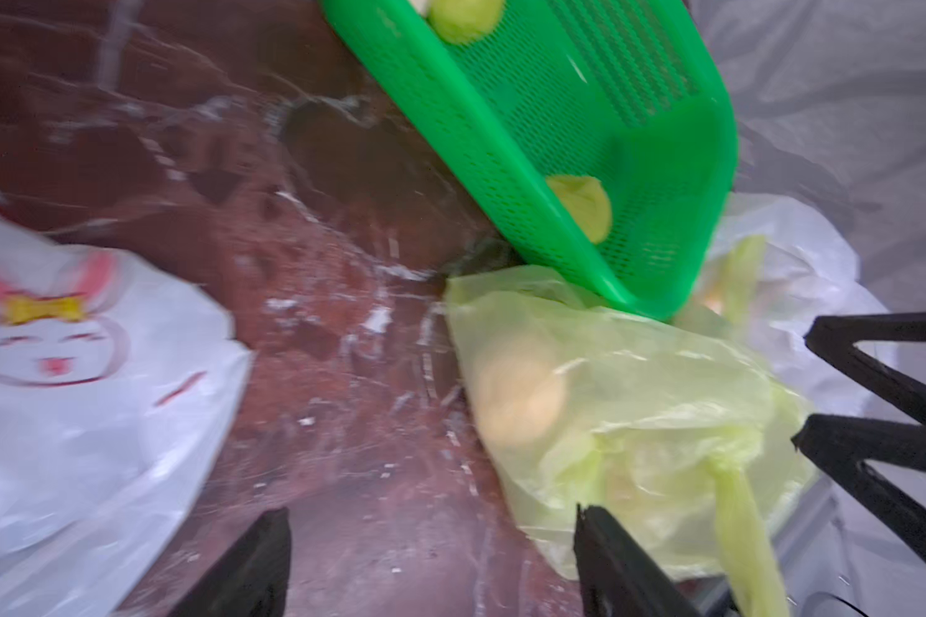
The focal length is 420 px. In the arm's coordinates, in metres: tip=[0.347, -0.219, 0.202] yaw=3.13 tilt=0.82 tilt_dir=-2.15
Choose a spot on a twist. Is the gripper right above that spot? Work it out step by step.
Twist: at (724, 459)
Going straight down, the gripper lands at: (279, 437)
Gap right in the image ≈ 0.249 m
Gap up in the image ≈ -0.016 m
Image right, in the arm's axes = (cos(yaw), sin(yaw)) = (cos(3.13), sin(3.13)) = (-1.000, 0.012)
Image up, in the arm's axes = (-sin(yaw), cos(yaw)) = (-0.012, -1.000)
Move = gap right * image right + gap up * image up = 0.249 * (-1.000, 0.012) + (-0.016) * (-0.012, -1.000) = (-0.249, 0.019) m
Goal = tip + move = (0.347, -0.219) + (-0.249, 0.019) = (0.098, -0.200) m
Distance to move = sqrt((-0.249)^2 + 0.019^2) = 0.250 m
Lined up (within 0.02 m)? 0.250 >= 0.02, so no
